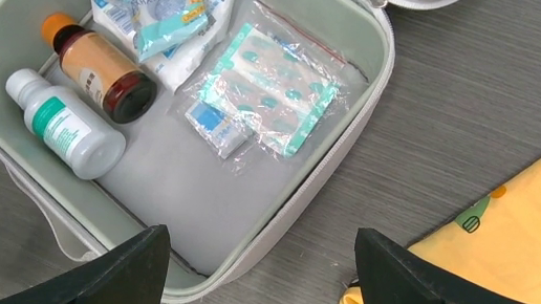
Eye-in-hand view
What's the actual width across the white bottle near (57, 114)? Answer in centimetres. 3.9 centimeters.
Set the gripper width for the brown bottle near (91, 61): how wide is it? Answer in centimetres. 4.0 centimeters.
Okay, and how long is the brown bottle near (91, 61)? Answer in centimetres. 10.5 centimeters.
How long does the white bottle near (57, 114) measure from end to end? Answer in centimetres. 10.4 centimeters.
